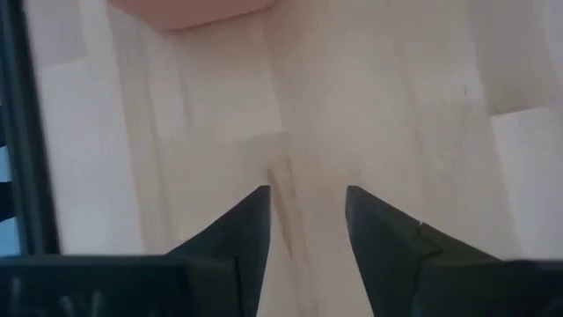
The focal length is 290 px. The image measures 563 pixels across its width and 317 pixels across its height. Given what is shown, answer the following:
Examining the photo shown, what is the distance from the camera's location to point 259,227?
90mm

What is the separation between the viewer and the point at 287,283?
200 millimetres

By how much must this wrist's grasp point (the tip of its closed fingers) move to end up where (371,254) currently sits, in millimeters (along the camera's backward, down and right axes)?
(22, 11, 17)

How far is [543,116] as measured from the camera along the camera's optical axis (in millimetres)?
192

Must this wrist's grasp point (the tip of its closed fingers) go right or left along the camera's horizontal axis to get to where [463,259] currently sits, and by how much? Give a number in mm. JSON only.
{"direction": "right", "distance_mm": 28}

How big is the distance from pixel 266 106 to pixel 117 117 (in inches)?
4.52

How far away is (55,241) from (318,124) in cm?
21.7

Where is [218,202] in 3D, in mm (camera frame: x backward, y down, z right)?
(-207, 33, -45)

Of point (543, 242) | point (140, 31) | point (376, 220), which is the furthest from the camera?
point (140, 31)

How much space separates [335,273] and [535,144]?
162 millimetres

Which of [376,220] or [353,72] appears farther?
[353,72]

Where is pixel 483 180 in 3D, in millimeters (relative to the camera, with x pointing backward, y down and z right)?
(-193, 15, 139)

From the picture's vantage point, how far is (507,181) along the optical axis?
0.629 ft

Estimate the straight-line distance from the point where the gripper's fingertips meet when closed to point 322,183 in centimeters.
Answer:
9.4

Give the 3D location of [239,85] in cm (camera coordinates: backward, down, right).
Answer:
(-21.0, -5.3, -3.0)

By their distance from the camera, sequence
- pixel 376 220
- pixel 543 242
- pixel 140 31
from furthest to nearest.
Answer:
pixel 140 31
pixel 543 242
pixel 376 220

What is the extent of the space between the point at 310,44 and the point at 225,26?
0.214 feet

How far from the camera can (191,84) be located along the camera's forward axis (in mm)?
213

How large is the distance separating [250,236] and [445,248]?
4.7 centimetres

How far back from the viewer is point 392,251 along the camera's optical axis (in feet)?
0.24

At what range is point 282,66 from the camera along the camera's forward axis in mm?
209

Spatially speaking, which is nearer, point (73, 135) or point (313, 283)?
point (313, 283)

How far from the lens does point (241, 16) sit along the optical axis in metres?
0.21

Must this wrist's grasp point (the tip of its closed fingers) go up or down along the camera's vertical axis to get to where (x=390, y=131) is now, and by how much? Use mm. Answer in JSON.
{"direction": "up", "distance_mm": 37}

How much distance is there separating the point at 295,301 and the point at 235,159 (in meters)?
0.11

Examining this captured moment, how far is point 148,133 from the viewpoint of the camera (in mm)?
214
